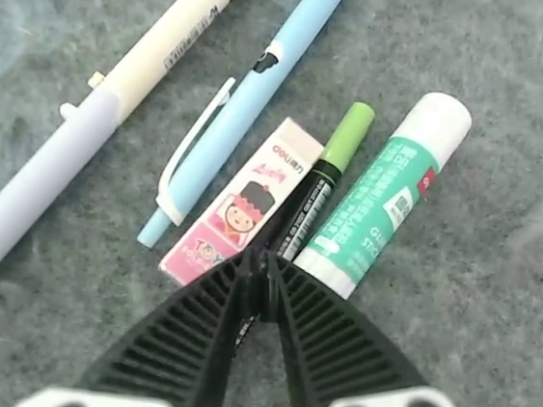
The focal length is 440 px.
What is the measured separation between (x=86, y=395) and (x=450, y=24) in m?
0.166

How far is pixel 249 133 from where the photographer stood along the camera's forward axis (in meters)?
0.146

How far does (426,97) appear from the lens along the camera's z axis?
14.6 cm

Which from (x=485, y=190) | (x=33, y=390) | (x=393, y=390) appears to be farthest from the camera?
(x=485, y=190)

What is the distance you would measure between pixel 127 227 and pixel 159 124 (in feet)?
0.112

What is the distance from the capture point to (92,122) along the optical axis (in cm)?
13.3

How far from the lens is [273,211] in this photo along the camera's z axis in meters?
0.128

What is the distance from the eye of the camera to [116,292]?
0.135m

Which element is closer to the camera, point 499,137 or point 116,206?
point 116,206

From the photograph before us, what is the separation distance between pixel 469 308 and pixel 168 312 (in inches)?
4.05

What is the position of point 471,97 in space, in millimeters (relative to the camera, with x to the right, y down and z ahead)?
(74, -39, 160)

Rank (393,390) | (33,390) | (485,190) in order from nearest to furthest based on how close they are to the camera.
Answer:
(393,390) < (33,390) < (485,190)

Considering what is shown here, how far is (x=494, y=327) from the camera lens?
0.490 feet

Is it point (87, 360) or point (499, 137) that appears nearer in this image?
point (87, 360)

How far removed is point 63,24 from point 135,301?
0.092 m

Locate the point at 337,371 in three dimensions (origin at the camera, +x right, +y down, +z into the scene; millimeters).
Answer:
(13, 33, 86)

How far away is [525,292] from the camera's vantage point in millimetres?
153

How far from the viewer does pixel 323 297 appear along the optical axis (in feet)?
0.354

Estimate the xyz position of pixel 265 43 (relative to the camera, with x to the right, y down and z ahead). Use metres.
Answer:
(-0.002, -0.056, 0.152)

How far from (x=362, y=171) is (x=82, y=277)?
0.314 feet

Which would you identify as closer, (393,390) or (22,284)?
(393,390)

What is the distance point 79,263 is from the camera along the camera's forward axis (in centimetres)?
13.4
